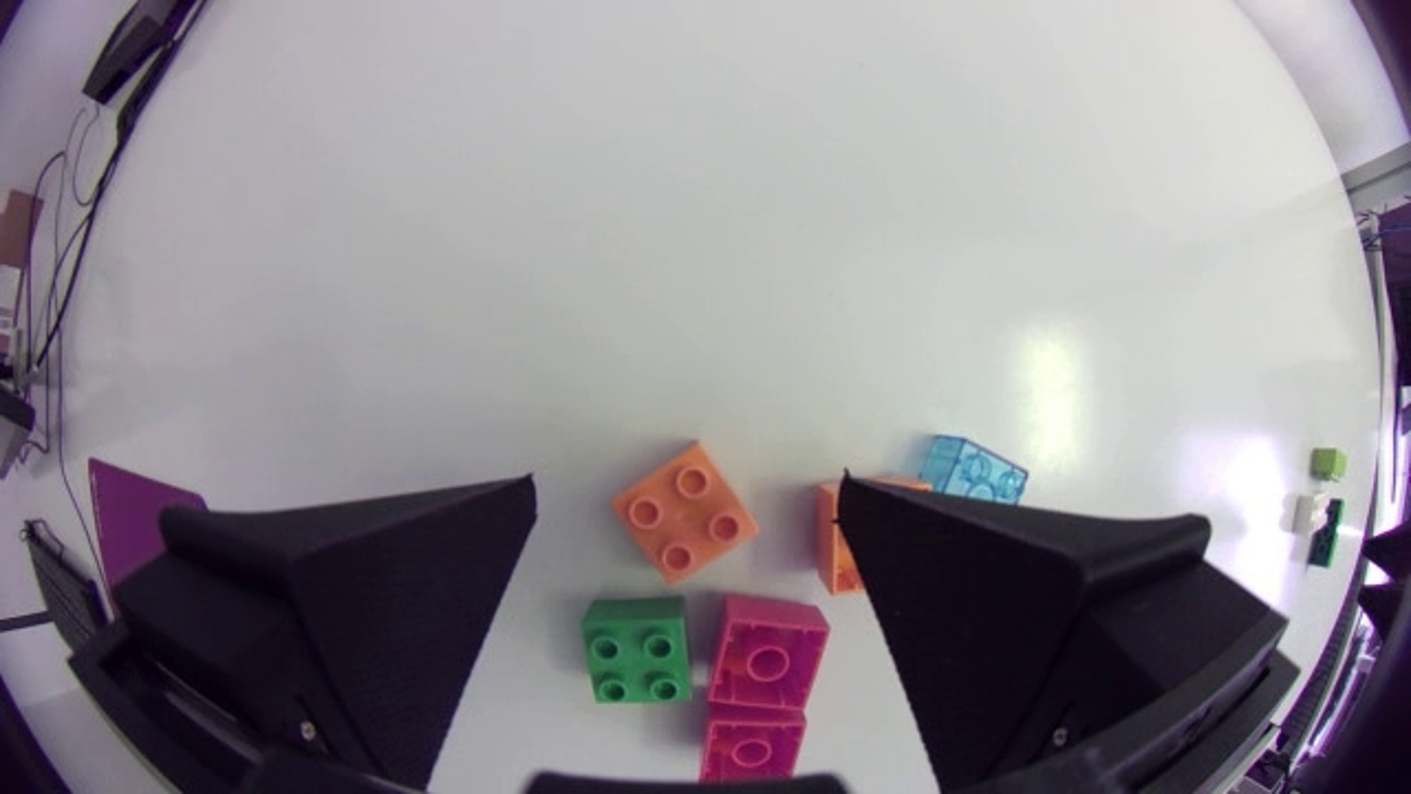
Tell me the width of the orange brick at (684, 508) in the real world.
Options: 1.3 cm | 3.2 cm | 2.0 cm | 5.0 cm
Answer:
3.2 cm
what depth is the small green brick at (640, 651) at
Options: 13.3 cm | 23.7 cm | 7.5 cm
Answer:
13.3 cm
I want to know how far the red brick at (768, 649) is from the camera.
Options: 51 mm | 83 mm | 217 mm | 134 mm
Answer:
134 mm
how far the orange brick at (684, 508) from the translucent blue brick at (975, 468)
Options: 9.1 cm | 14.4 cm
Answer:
9.1 cm
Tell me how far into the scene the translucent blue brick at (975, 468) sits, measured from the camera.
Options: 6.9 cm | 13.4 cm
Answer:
13.4 cm
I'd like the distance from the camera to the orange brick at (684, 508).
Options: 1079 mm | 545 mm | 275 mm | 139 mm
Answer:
139 mm
